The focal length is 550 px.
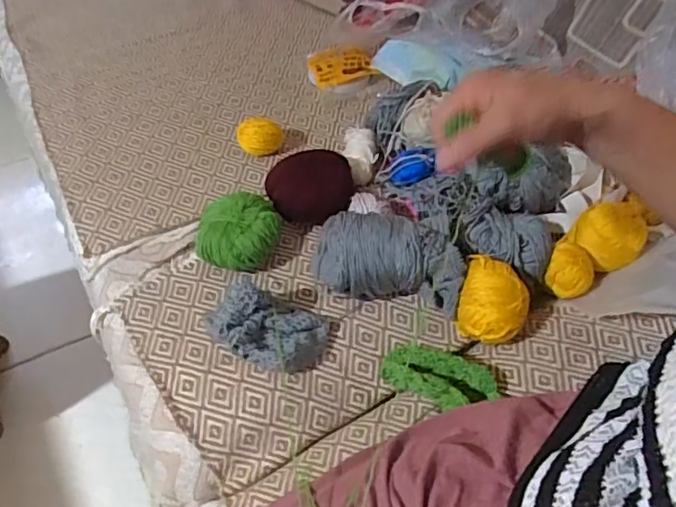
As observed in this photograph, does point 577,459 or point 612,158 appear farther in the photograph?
point 612,158

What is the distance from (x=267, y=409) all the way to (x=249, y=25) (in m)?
0.739

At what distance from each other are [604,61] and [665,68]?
0.550 ft

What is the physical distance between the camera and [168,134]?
2.526ft

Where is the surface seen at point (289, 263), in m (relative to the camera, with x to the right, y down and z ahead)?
(-0.056, 0.012, 0.629)

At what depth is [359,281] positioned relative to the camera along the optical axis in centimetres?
57.3

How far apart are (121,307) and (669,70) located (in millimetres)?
683

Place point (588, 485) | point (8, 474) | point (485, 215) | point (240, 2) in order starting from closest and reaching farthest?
point (588, 485), point (485, 215), point (8, 474), point (240, 2)

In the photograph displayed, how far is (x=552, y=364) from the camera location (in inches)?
22.20

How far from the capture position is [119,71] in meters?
0.863

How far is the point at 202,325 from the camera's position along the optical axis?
571mm

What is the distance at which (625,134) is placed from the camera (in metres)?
0.382

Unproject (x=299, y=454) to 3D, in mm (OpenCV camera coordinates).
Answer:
(-37, 193, 527)

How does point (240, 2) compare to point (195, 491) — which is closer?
point (195, 491)

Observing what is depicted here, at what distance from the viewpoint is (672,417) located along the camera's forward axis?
26.2 centimetres

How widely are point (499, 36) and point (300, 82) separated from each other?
32.0cm

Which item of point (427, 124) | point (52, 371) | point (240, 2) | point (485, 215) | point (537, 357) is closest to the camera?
point (537, 357)

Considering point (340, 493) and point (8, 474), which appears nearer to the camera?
point (340, 493)

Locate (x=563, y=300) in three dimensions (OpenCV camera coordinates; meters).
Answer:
(0.247, 0.051, 0.607)

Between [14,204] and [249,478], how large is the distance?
3.220 ft

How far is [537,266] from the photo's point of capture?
1.983 ft

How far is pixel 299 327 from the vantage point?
55.9cm

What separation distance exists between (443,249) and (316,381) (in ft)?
0.631
